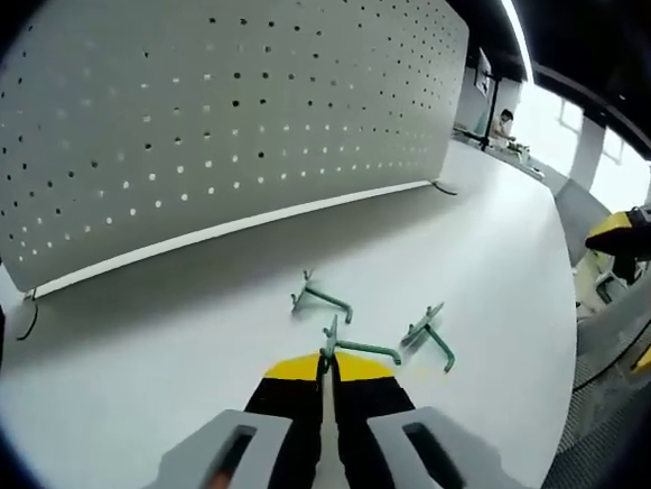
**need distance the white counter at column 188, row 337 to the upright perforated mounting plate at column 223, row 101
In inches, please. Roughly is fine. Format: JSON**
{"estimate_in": 7}

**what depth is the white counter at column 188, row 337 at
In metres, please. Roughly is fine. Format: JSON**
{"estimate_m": 0.13}

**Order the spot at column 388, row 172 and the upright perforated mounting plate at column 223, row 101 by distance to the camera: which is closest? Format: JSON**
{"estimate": "upright perforated mounting plate at column 223, row 101"}

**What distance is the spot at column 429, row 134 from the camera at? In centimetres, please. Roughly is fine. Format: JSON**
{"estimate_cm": 35}

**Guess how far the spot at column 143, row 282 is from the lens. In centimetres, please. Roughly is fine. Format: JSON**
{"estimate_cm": 16}

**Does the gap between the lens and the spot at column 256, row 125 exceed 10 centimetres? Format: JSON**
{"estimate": true}

